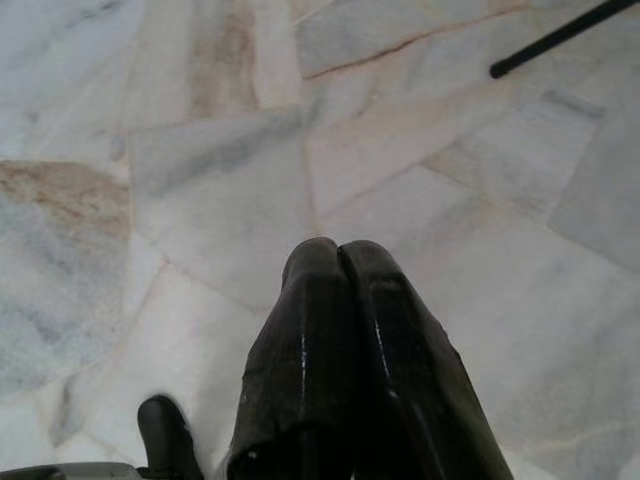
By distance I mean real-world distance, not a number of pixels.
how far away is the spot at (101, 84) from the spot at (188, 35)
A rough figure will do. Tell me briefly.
About 0.18 meters.
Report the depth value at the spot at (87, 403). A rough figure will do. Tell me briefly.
I'd estimate 0.66 meters.
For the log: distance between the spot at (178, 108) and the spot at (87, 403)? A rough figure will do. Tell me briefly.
My estimate is 0.52 meters.
